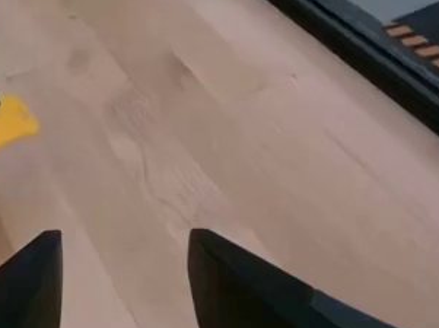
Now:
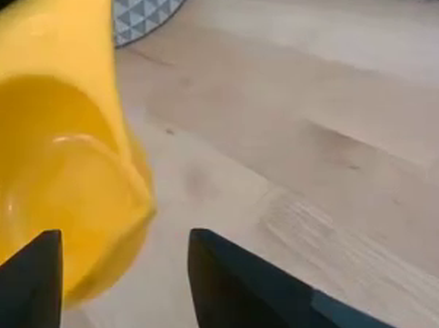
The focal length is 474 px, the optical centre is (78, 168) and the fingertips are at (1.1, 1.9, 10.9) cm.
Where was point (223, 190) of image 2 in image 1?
[96, 75]
